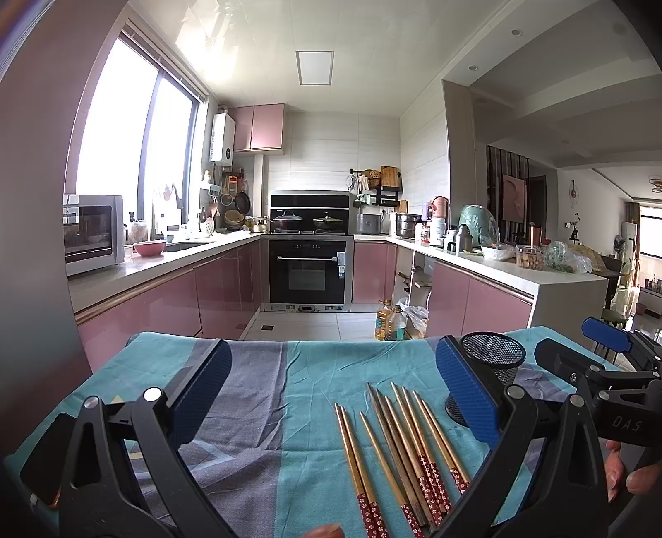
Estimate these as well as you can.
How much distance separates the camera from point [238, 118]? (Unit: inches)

89.3

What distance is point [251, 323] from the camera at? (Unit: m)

2.046

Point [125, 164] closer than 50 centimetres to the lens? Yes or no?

no

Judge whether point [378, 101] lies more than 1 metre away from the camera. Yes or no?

yes

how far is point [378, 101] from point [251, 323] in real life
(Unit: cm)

249.1

